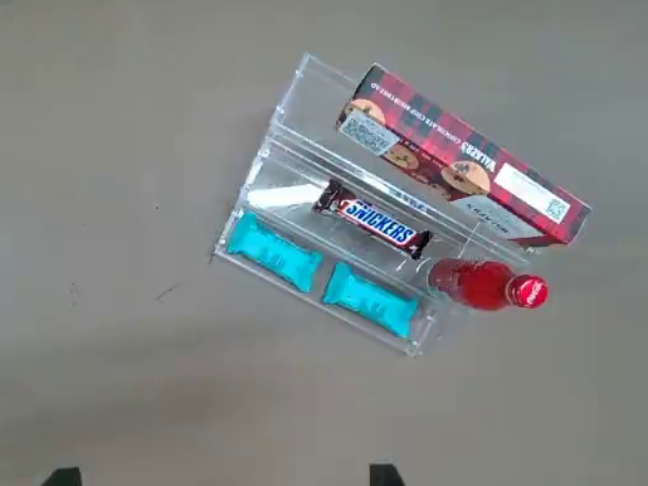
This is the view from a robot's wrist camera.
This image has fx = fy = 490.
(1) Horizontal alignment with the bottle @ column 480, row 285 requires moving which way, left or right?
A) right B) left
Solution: A)
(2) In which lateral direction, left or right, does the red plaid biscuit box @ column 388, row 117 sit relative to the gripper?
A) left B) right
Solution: B)
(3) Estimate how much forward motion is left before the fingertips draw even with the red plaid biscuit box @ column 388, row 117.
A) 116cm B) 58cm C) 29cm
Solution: C)
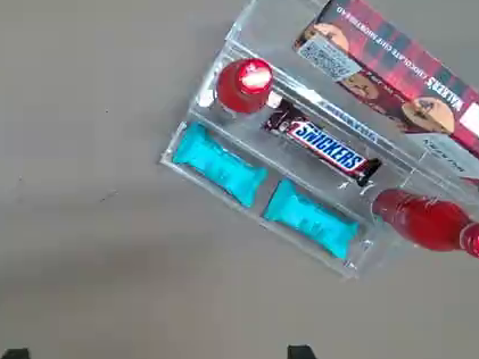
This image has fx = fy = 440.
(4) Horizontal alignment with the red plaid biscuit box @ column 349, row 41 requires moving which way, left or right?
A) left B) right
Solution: B)
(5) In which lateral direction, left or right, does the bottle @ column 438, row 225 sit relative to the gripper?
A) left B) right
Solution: B)
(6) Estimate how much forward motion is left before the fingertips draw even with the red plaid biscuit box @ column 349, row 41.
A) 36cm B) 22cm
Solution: B)
